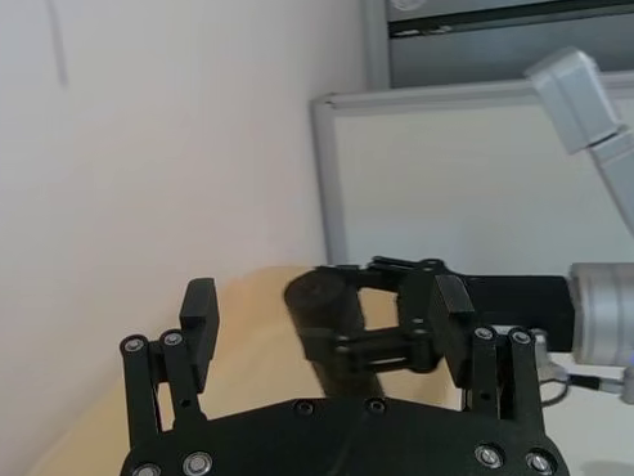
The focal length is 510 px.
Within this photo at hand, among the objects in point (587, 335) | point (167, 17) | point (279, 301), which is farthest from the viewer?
point (279, 301)

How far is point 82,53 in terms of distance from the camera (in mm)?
415

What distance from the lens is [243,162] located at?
64.8 cm

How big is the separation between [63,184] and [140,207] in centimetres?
8.8

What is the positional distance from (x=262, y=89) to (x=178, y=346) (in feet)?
1.894

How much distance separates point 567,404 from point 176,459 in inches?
17.09

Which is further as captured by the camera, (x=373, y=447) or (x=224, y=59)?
(x=224, y=59)

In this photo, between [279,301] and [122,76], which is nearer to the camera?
[122,76]

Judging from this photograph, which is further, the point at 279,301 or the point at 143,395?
the point at 279,301

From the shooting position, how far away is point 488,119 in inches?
28.85

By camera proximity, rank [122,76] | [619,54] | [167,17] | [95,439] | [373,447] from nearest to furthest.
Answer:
[373,447] < [95,439] < [122,76] < [167,17] < [619,54]

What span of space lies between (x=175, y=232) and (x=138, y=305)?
0.289 feet

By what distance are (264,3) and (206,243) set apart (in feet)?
1.078

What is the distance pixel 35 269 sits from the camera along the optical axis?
385 mm

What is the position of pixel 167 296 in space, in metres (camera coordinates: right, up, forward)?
(-0.154, -0.061, 0.525)

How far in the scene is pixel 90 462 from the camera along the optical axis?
358 mm

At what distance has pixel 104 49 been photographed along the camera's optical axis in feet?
1.426

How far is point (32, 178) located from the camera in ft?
1.245

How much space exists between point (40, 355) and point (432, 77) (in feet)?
2.969

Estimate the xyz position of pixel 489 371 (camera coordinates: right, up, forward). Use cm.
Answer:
(4.8, -3.7, 14.0)

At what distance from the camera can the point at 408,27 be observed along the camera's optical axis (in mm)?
1031

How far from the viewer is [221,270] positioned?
0.615 meters

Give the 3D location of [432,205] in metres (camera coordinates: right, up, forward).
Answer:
(0.186, 0.052, 0.817)
